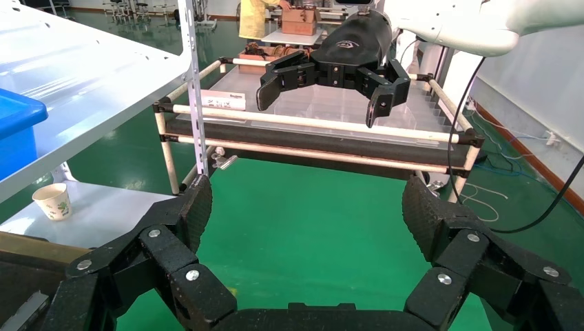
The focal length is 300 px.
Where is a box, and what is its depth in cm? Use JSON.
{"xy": [301, 20], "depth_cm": 337.9}
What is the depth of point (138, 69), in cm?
59.2
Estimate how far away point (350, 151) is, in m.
1.003
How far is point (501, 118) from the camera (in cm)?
287.7
